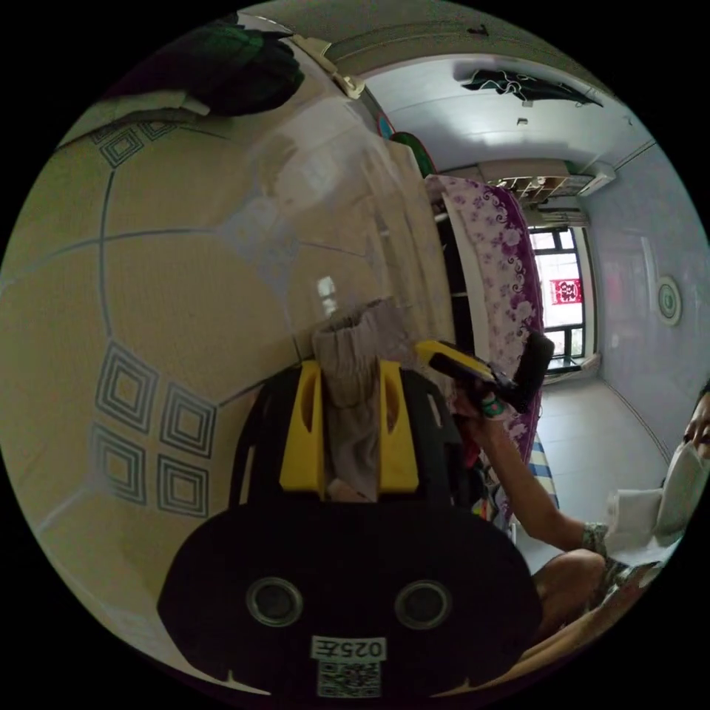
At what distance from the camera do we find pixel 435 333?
0.76m

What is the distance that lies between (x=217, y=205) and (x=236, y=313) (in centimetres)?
7.5

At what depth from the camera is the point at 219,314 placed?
100 mm

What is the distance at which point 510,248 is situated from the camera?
0.65 m

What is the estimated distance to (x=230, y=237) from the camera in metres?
0.10

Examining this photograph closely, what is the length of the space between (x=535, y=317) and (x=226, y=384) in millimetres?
1064

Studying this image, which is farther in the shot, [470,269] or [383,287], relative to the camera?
[470,269]

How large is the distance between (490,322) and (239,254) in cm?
96.4

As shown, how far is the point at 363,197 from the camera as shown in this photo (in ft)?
0.97

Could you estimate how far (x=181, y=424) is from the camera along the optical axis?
0.252 feet

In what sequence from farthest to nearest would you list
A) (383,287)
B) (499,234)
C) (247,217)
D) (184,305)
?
1. (499,234)
2. (383,287)
3. (247,217)
4. (184,305)

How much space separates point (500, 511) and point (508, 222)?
4.762 ft

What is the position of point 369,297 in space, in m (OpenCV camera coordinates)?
(0.013, -0.090, 0.281)

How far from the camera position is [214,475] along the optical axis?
3.42 inches

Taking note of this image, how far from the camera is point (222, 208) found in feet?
0.30

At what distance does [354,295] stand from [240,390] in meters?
0.18

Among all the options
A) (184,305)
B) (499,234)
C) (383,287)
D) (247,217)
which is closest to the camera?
(184,305)

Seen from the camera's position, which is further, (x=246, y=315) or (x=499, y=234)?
(x=499, y=234)

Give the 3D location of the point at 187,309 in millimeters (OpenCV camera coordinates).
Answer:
(-89, -27, 83)

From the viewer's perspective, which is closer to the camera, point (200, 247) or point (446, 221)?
point (200, 247)

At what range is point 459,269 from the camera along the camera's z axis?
2.717ft

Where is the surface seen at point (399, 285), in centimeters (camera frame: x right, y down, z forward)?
(8.3, -16.5, 42.0)

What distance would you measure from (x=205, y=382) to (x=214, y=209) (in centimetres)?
10.7
